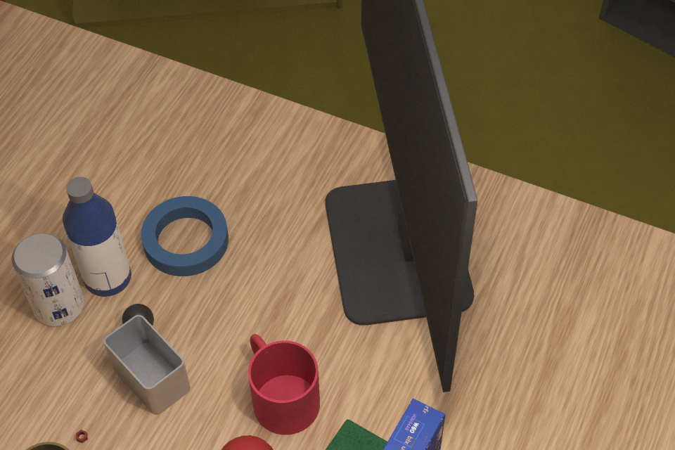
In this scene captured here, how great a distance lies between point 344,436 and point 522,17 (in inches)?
68.25

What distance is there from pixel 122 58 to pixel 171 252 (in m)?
0.370

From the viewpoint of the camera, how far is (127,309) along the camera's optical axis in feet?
4.780

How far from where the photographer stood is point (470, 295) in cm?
149.1

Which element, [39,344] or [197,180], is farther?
[197,180]

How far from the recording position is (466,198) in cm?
99.2

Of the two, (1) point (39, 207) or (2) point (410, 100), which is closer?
(2) point (410, 100)

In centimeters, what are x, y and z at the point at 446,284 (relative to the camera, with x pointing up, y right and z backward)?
(-5.9, 10.8, -115.4)

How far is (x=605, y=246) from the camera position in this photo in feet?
5.069

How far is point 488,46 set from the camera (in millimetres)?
2801

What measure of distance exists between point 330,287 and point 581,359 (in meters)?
0.333

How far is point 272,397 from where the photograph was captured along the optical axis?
55.79 inches

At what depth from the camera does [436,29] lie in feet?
9.299

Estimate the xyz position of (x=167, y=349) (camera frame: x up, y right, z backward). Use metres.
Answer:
(-0.151, -0.206, -1.405)

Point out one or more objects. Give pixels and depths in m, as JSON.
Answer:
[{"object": "bottle", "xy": [95, 240], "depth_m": 1.407}, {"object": "bin", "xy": [148, 364], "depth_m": 1.447}]

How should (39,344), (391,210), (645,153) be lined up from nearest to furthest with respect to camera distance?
(39,344), (391,210), (645,153)

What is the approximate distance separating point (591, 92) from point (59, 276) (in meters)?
1.647

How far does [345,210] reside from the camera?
1.572 m
